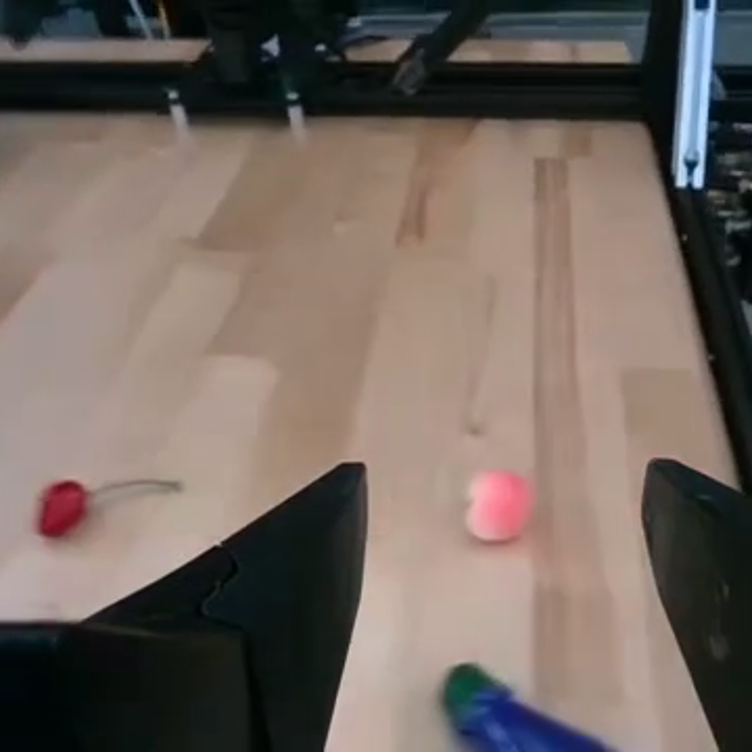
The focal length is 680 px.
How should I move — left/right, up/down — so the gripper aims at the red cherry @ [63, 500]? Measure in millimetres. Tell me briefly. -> Shift it 177 millimeters to the left and 98 millimeters down.
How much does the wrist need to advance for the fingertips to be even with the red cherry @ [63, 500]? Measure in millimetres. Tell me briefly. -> Roughly 170 millimeters.
